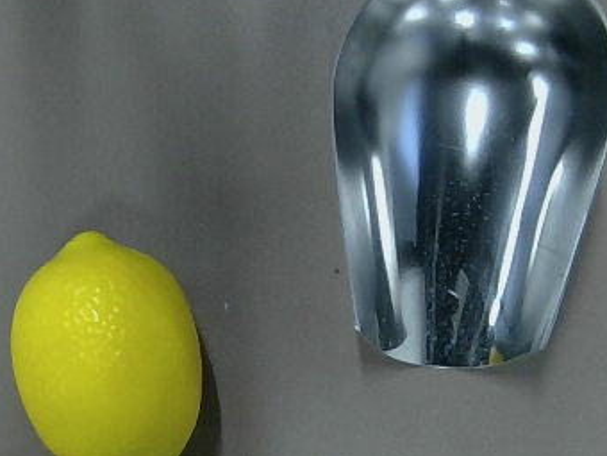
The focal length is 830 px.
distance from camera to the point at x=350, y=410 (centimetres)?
Looks like 32.2 cm.
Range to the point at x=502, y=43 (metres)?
The depth is 0.285 m.
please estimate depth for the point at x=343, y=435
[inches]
Roughly 12.6 in.
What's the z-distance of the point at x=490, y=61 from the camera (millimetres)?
286 mm or so.
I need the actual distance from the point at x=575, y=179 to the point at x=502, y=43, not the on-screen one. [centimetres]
Somewhere around 5.4 cm.
